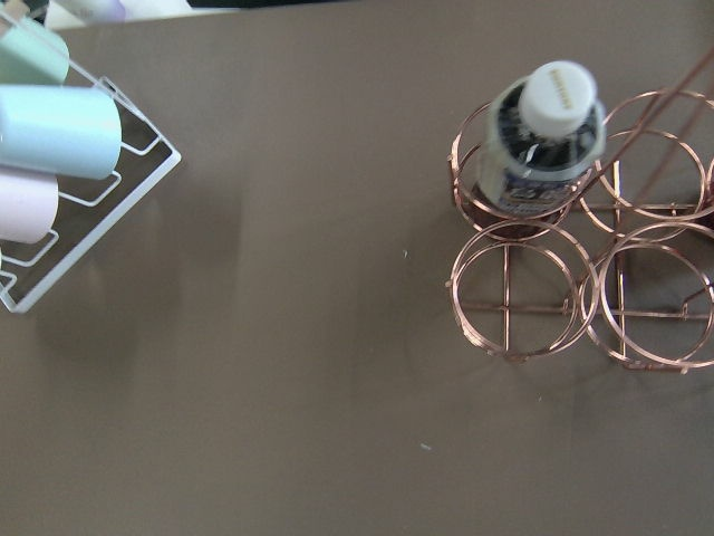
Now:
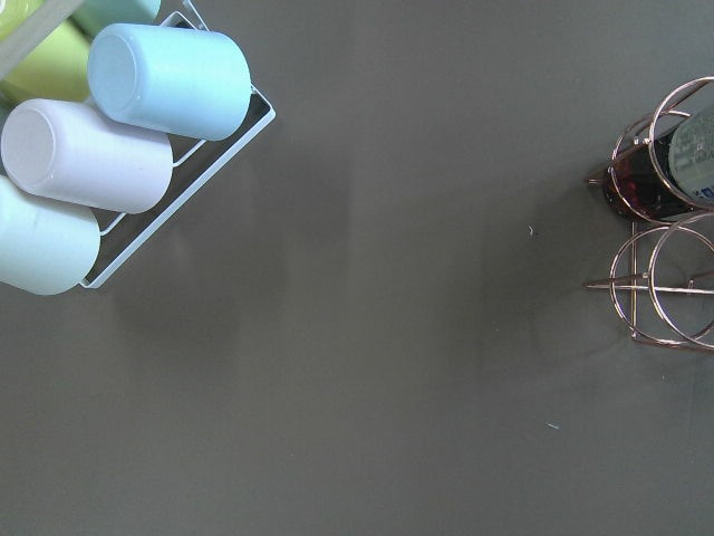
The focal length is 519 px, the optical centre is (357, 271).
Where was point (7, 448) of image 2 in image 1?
out of view
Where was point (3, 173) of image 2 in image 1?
out of view
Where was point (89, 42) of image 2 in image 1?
hidden
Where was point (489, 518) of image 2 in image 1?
out of view
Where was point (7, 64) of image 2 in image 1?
out of view
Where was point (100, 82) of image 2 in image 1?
out of view
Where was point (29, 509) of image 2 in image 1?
out of view
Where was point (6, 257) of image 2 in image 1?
out of view
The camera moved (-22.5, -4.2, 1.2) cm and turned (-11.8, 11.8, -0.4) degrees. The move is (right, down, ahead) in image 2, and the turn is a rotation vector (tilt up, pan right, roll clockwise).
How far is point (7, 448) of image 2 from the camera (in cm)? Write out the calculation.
Same point in image 1: out of view, so can't triangulate
Estimated depth: about 46.3 cm
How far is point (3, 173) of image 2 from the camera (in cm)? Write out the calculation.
Same point in image 1: out of view, so can't triangulate
Estimated depth: about 36.0 cm
